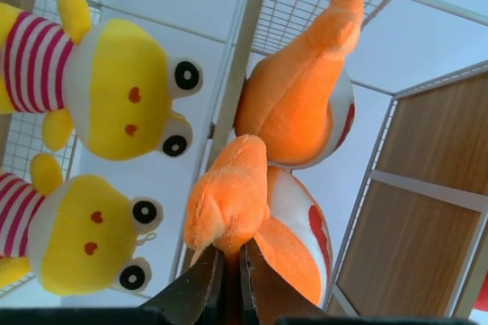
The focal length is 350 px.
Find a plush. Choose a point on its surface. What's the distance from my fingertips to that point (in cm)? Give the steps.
Where the fingertips would meet: at (232, 240), depth ≈ 14.9 cm
Plush: at (104, 81), depth ≈ 27.8 cm
Ahead = object depth − fingertip depth = 27.8 − 14.9 = 12.9 cm
Right of the fingertips ≈ -10.5 cm
Down from the fingertips ≈ -10.8 cm
Straight-line distance = √(ahead² + right² + down²) = √(12.9² + (-10.5)² + (-10.8)²) = 19.8 cm
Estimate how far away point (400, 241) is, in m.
0.286
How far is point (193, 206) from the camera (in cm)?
12.0
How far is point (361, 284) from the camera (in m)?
0.329
